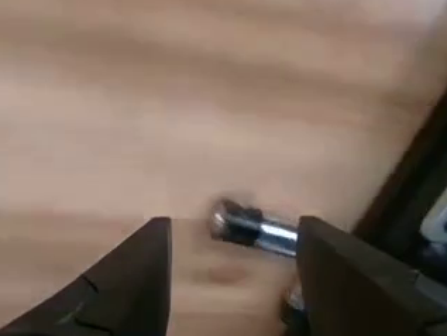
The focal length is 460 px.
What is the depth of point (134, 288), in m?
0.070
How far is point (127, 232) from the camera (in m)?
0.163
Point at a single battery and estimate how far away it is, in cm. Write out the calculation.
Location: (253, 228)
Endpoints: (250, 246), (260, 209)
Apparent size = √((260 - 250)² + (246 - 209)²) = 38 px
True size ≈ 1.4 cm
Depth = focal length · true size / apparent size = 460 · 1.4 / 38 = 16.9 cm
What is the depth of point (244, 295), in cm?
19.6
